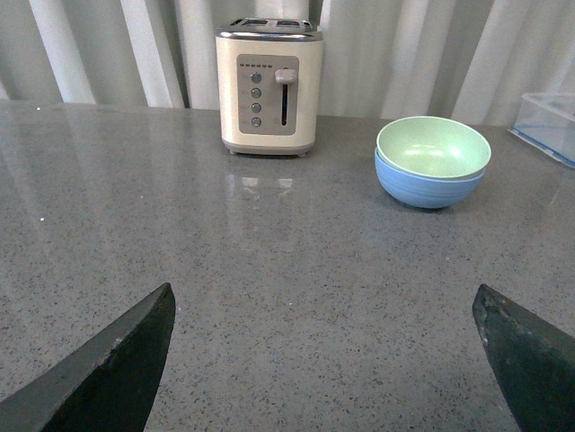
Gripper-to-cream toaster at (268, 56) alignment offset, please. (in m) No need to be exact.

Correction is 0.03 m left and 0.02 m up.

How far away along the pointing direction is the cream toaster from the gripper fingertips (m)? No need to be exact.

Estimated 0.45 m.

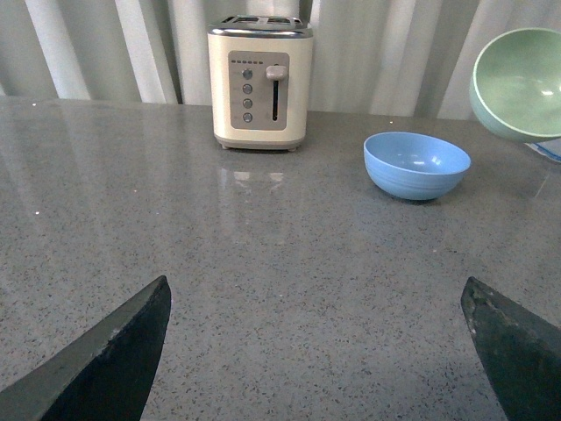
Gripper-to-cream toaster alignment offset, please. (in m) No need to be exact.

Correction is 0.04 m left and 0.02 m up.

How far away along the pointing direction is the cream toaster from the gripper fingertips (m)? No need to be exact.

Estimated 0.44 m.

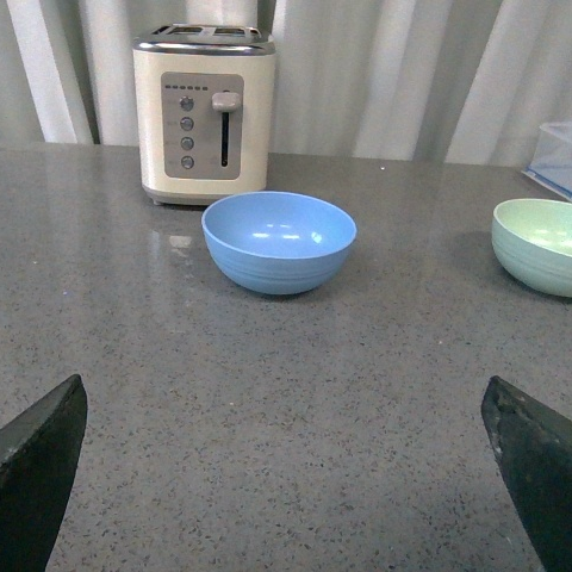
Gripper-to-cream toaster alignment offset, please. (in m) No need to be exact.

Correction is 0.04 m left and 0.02 m up.

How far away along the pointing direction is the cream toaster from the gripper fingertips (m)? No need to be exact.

Estimated 0.44 m.

